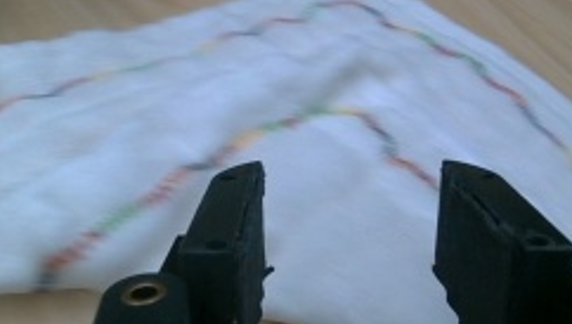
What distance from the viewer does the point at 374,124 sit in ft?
0.722

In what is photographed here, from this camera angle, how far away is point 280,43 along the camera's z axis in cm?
24.6

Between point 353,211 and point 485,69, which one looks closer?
point 353,211

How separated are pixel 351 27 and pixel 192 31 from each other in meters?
0.078

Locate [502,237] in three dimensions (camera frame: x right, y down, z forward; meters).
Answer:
(0.031, 0.011, 0.072)

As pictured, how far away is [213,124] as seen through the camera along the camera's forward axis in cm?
21.4

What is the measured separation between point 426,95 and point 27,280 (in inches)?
6.90

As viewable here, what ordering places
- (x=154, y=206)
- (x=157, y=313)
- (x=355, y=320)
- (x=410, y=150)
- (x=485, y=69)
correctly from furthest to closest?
1. (x=485, y=69)
2. (x=410, y=150)
3. (x=154, y=206)
4. (x=355, y=320)
5. (x=157, y=313)

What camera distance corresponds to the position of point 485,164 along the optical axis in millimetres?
213

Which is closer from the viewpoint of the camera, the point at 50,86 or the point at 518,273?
the point at 518,273

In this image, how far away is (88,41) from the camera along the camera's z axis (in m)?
0.237

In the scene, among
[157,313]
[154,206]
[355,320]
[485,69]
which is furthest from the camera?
[485,69]

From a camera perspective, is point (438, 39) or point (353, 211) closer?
point (353, 211)

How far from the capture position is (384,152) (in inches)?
8.27

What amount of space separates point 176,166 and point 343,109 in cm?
7.6

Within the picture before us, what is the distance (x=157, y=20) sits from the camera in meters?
0.249

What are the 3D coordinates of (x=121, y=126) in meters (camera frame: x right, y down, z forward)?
(-0.066, -0.014, 0.209)

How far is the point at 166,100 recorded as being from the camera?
21.9cm

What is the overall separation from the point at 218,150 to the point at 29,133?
73 mm

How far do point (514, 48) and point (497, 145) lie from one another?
0.231 feet

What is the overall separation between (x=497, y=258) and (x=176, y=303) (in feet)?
0.147

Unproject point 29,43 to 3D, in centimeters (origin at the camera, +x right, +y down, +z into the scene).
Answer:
(-11.3, -5.2, 23.1)

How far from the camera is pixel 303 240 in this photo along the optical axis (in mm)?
182
